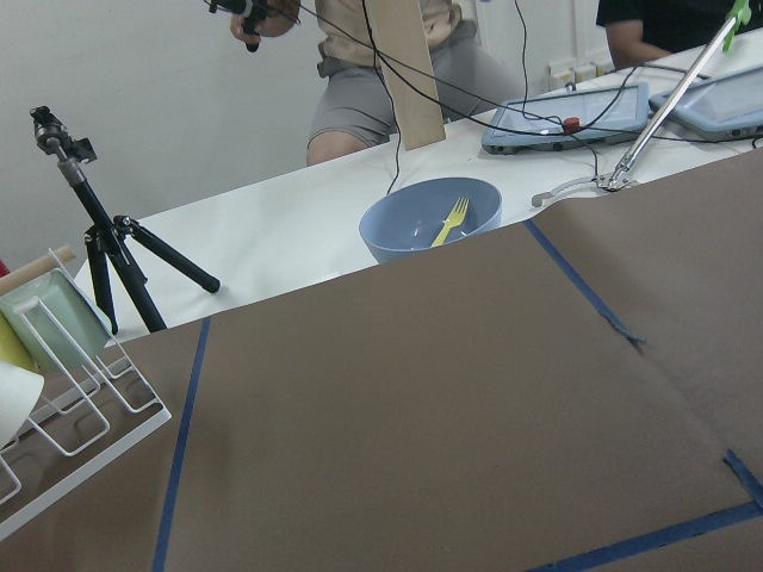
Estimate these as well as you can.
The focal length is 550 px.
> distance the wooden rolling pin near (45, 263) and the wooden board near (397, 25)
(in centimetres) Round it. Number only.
84
